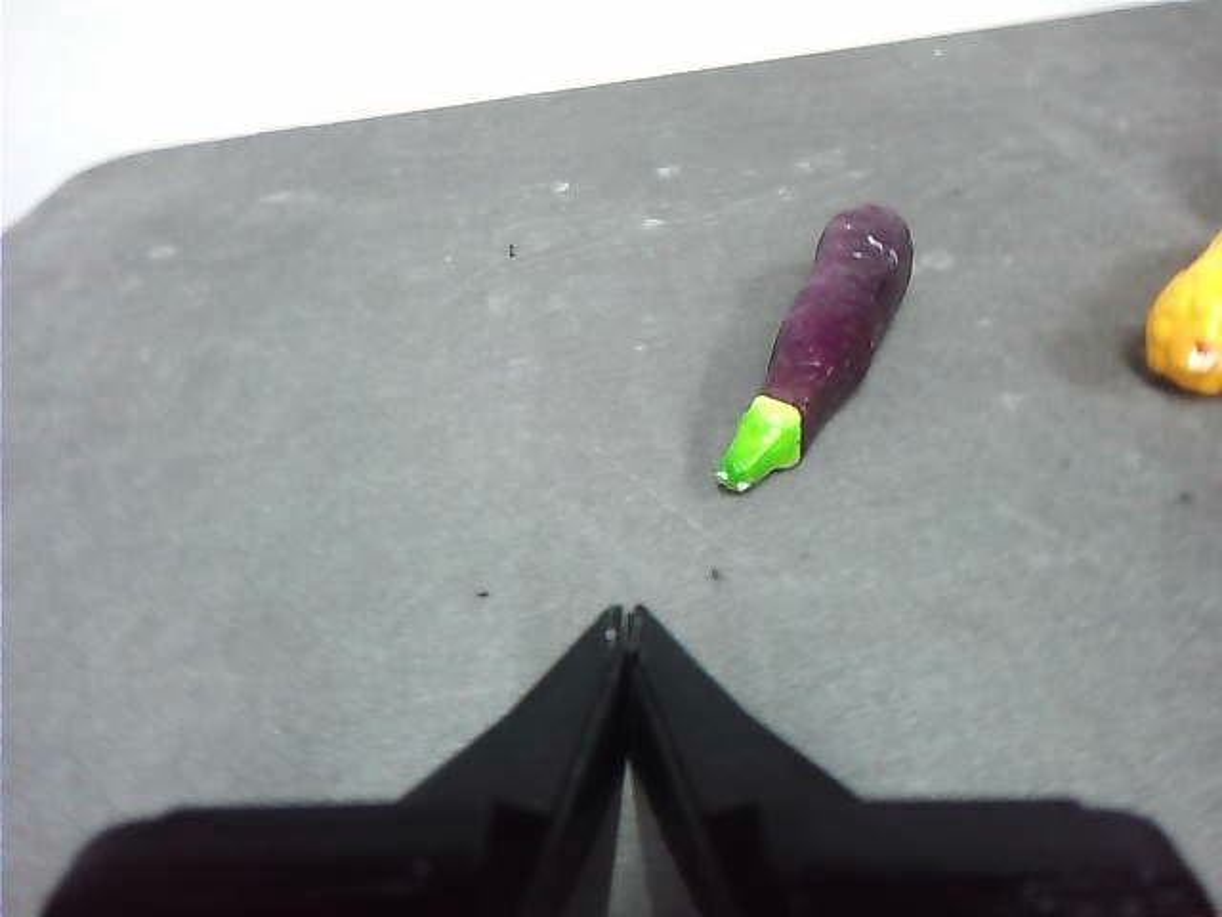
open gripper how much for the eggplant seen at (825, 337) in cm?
3.6cm.
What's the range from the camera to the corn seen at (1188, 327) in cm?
29.5cm.
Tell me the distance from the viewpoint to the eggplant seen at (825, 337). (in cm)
31.3cm.
